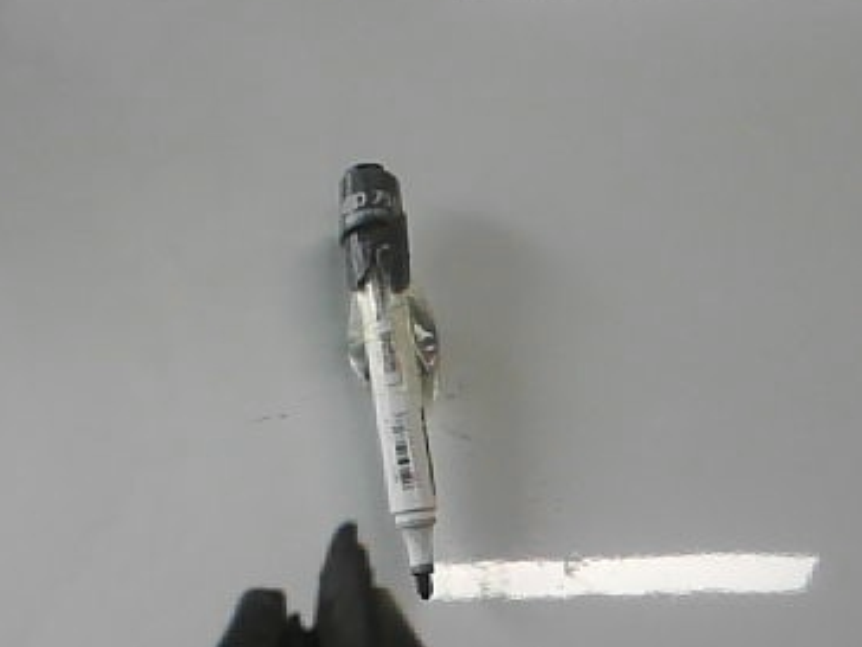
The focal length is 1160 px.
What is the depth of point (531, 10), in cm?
40.6
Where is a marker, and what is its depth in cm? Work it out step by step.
Pixel: (391, 411)
Endpoints: (348, 171), (435, 508)
Size in the image = √((435 - 348)² + (508 - 171)²) = 348 px
Physical size ≈ 10.9 cm
Depth = focal length · physical size / size in the image = 1160 · 10.9 / 348 = 36.3 cm
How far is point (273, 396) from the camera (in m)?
0.377
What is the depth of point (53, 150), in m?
0.401
